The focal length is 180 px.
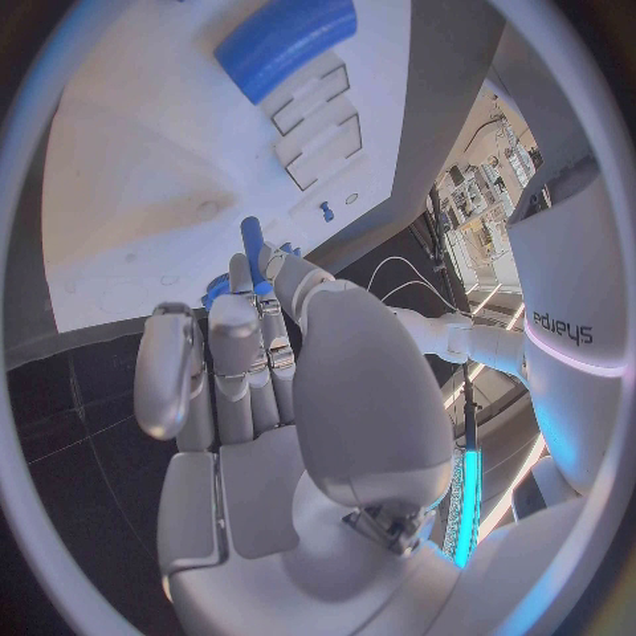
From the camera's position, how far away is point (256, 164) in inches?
4.88

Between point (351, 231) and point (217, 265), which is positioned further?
point (351, 231)

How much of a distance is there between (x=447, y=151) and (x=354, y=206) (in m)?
0.213

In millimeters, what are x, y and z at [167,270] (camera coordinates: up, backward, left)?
(43, -164, 165)

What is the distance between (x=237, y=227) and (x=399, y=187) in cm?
29.9

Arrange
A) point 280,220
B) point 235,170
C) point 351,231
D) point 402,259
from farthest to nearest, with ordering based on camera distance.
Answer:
point 402,259 → point 351,231 → point 280,220 → point 235,170

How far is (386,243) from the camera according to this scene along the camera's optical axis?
0.681 m

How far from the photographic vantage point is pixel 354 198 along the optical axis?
24.4 centimetres

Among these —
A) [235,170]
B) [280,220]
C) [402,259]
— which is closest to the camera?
[235,170]

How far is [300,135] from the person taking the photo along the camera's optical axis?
10.4 centimetres

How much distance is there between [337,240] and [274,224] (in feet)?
0.701

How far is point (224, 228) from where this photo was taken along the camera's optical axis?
0.556 feet

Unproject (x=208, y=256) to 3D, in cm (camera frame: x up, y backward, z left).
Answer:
(6.0, -19.3, 12.6)

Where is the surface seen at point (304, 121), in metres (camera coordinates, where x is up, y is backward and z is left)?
(0.109, -0.095, 0.005)

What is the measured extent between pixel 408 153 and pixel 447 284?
2.002 ft

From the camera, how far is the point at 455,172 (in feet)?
6.158

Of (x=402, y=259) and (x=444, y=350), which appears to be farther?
(x=402, y=259)

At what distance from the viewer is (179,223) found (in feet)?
0.408

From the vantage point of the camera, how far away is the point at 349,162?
16.8 cm

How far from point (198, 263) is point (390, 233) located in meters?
0.622

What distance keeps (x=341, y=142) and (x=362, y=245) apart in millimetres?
463

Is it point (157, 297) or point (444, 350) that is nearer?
point (157, 297)

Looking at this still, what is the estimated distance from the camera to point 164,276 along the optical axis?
168 mm
